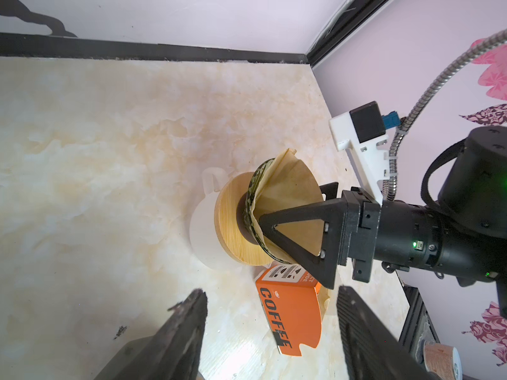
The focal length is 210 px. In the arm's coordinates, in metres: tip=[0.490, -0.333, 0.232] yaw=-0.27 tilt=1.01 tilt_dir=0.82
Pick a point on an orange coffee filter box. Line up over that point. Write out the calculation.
Orange coffee filter box: at (288, 309)
Spot straight below the gripper: (162, 285)
Offset right in the picture ≈ 0.153 m
Offset up in the picture ≈ -0.030 m
Picture right, in the arm's axes = (cos(yaw), sin(yaw)) = (cos(-0.27), sin(-0.27)) = (0.964, -0.267)
Picture up, in the arm's axes = (-sin(yaw), cos(yaw)) = (0.267, 0.964)
Move = offset right × picture right + offset up × picture up = 0.153 × (0.964, -0.267) + (-0.030) × (0.267, 0.964) = (0.139, -0.070) m
Target = tip + move = (0.490, -0.333) + (0.139, -0.070) = (0.629, -0.403) m
Distance to move = √(0.139² + (-0.070)²) = 0.156 m
Lined up before the move (within 0.02 m)? 0.156 ≥ 0.02, so no
